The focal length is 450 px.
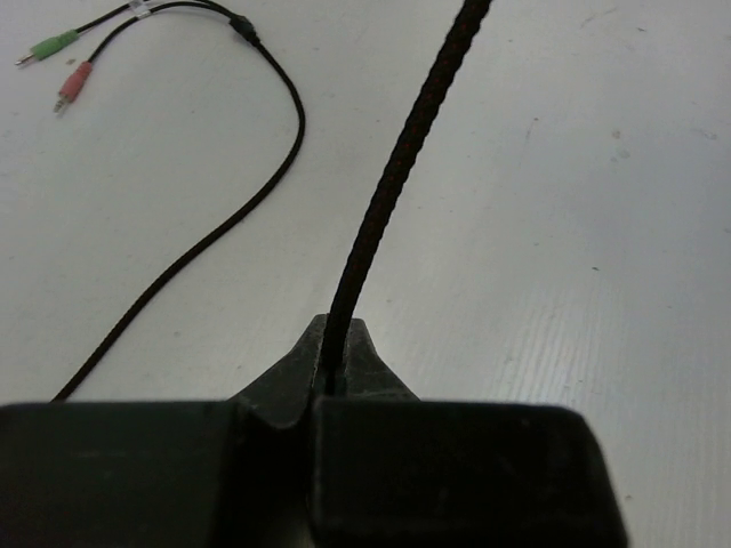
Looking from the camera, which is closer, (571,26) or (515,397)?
(515,397)

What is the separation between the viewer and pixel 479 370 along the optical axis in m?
0.21

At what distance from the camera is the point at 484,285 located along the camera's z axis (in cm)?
23.3

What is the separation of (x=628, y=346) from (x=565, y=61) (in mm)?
198

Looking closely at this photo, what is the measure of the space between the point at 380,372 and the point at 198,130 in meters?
0.25

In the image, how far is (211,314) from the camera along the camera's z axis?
23.5 centimetres

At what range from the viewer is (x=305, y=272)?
0.795 ft

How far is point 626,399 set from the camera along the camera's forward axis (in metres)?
0.20

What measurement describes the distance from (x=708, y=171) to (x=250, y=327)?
10.73 inches

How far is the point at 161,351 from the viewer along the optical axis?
228 millimetres

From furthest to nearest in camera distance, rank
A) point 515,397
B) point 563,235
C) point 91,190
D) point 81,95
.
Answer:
point 81,95, point 91,190, point 563,235, point 515,397

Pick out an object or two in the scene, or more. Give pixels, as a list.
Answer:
- braided cord (394, 171)

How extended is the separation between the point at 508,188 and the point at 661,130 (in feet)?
0.35

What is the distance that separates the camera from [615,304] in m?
0.23

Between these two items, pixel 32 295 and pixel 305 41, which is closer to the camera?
pixel 32 295

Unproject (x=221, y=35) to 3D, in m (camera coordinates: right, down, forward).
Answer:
(-0.101, -0.180, 0.329)

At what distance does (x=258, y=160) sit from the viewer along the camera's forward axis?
0.909 feet

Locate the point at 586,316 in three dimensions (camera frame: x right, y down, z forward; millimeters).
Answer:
(115, 19, 223)
